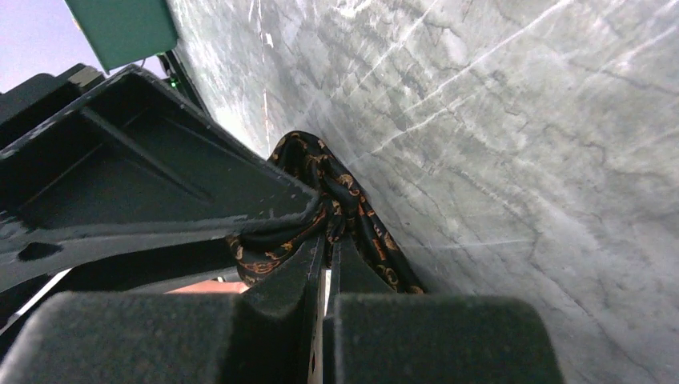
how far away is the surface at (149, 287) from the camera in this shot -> 14.0 centimetres
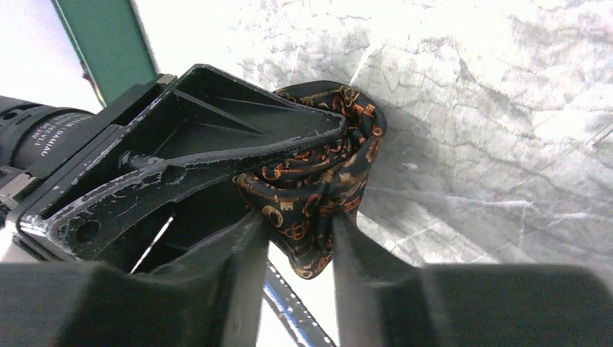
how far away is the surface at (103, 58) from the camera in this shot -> 43.6 centimetres
